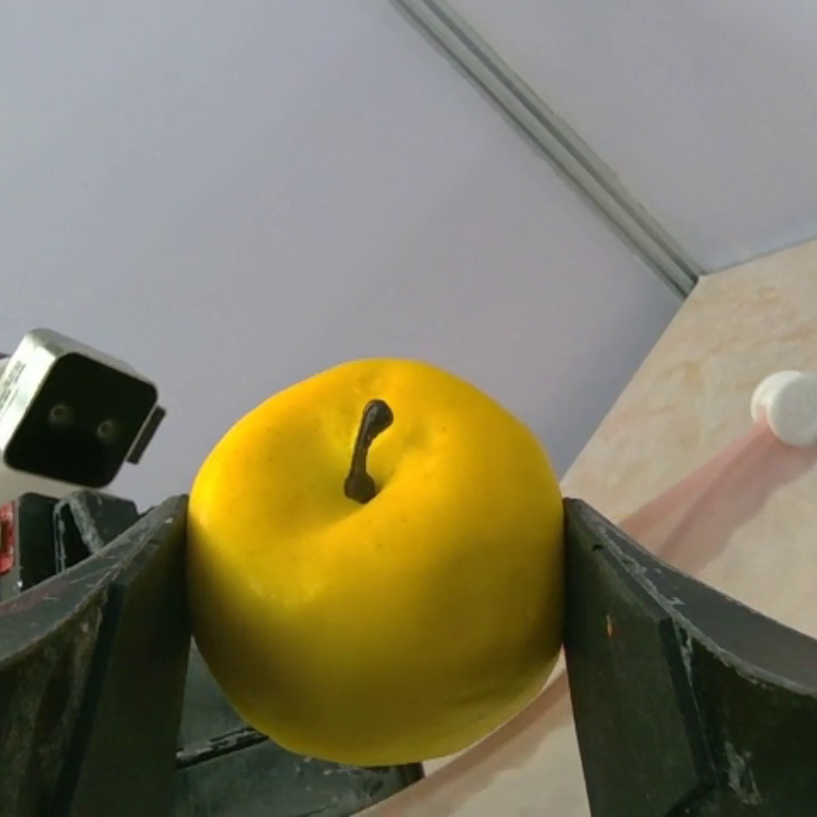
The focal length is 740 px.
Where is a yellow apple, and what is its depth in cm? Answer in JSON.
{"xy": [373, 509], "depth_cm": 11.9}
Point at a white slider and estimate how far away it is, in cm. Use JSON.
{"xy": [814, 412], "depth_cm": 49.1}
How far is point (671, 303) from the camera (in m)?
0.876
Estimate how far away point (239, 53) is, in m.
0.734
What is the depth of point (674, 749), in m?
0.088
